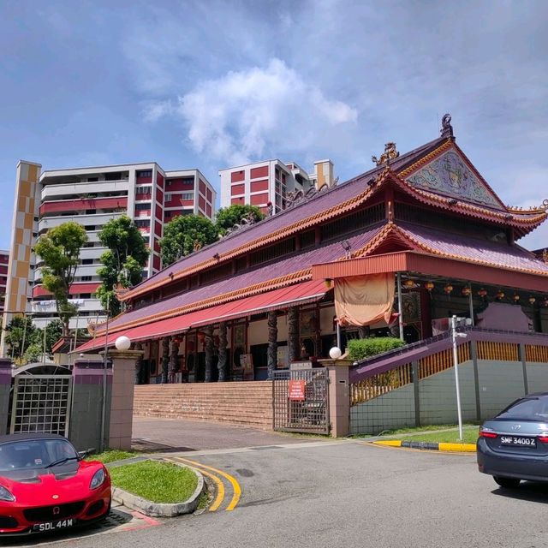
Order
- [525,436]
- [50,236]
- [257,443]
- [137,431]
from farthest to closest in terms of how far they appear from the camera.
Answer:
[50,236] → [137,431] → [257,443] → [525,436]

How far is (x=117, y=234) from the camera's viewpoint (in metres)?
58.5

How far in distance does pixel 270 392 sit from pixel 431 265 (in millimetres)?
7246

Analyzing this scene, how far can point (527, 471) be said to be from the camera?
272 inches

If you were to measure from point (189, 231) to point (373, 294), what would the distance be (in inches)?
1840

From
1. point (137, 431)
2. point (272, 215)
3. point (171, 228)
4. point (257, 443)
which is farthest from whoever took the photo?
point (171, 228)

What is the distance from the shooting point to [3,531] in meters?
6.04

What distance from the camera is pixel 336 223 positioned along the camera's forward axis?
82.2 feet

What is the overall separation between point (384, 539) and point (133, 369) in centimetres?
879

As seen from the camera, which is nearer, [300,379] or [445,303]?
[300,379]

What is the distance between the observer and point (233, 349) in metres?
31.2

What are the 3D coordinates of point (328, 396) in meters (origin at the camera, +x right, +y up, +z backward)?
(1.56, -3.51, -15.50)

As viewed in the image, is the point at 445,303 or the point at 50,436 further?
the point at 445,303

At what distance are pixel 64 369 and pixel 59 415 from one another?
1.02 meters

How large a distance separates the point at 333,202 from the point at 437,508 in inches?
872

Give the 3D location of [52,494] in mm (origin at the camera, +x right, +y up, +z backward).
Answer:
(-2628, -2618, -6395)

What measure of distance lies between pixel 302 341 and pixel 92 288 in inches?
2280

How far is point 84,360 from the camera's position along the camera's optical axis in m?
12.4

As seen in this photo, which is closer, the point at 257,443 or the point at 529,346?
the point at 257,443

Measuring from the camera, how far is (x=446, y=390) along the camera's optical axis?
17.5 metres

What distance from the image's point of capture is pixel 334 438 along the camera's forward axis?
49.4 feet

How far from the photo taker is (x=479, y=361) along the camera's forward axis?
18438mm

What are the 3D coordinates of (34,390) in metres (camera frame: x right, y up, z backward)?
(-5.18, -2.51, -11.65)
